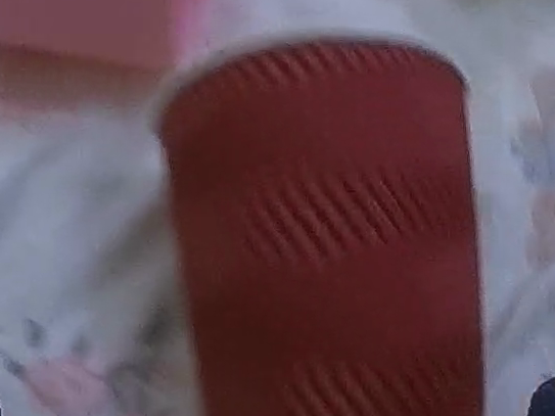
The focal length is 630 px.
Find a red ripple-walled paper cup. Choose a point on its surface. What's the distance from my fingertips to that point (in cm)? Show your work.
Where the fingertips would meet: at (259, 363), depth ≈ 13.1 cm
Red ripple-walled paper cup: at (317, 164), depth ≈ 13.1 cm
Ahead = object depth - fingertip depth = 13.1 - 13.1 = 0.0 cm
Right of the fingertips ≈ 1.2 cm
Down from the fingertips ≈ -4.2 cm
Total distance = √(ahead² + right² + down²) = √(0.0² + 1.2² + (-4.2)²) = 4.4 cm
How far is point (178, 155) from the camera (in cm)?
14.9
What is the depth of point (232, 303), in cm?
13.4
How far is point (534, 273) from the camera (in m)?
0.196
